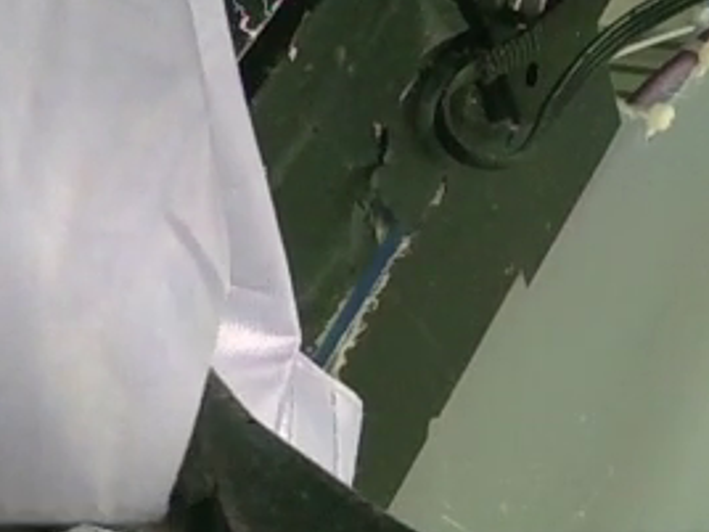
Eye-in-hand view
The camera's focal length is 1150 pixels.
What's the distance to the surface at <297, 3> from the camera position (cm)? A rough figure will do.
23 cm
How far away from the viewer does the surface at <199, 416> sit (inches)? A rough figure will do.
4 in
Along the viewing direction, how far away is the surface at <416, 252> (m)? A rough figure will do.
0.29 m
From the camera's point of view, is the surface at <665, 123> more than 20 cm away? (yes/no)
yes
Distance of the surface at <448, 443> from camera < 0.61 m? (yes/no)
yes
